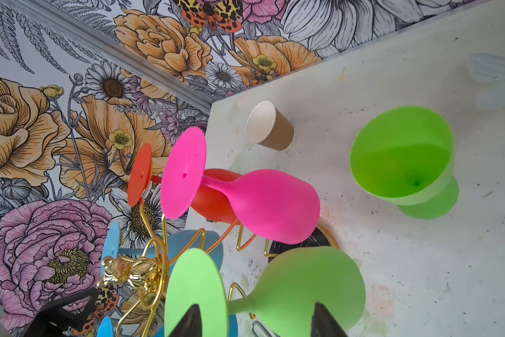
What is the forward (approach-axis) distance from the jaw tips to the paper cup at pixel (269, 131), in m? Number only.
0.380
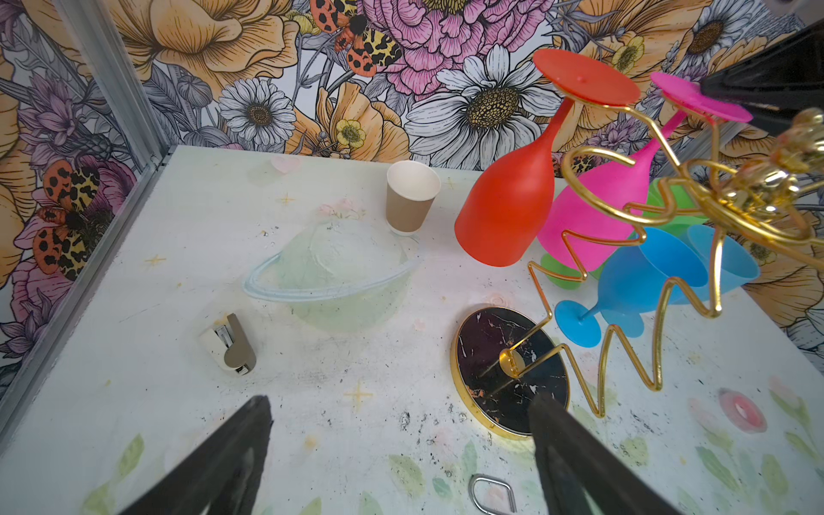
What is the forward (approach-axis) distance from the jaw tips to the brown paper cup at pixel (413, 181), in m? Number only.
0.402
